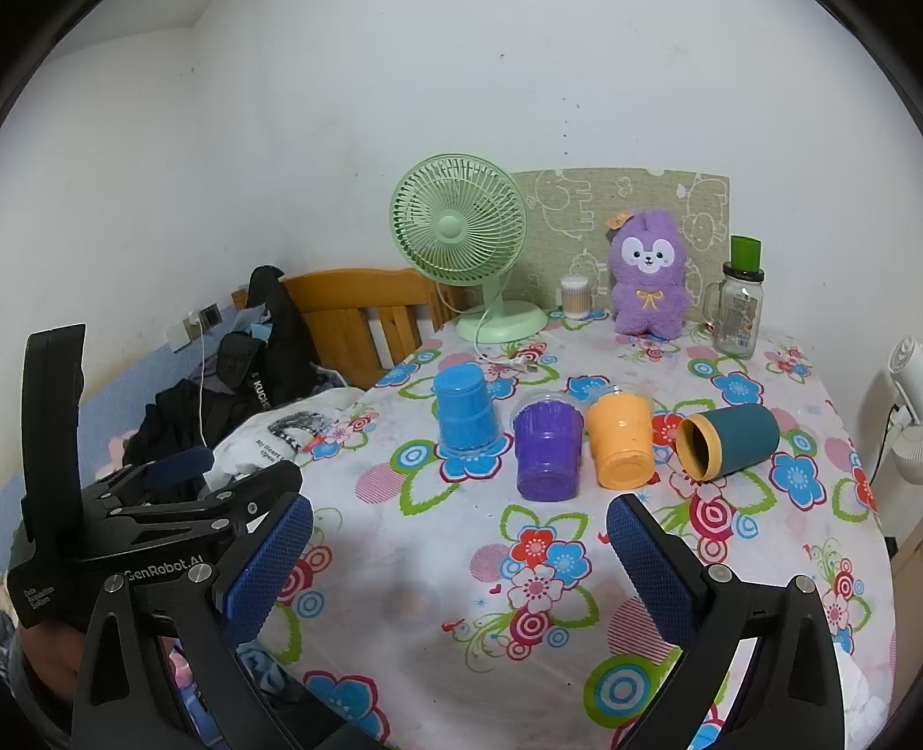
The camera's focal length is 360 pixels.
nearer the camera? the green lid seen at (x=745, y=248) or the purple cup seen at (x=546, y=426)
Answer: The purple cup is nearer the lens.
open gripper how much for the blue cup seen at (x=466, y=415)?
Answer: It measures about 0.060 m.
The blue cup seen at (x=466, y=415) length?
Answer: It comes to about 0.092 m.
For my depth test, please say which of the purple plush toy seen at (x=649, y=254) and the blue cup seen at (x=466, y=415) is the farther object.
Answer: It's the purple plush toy.
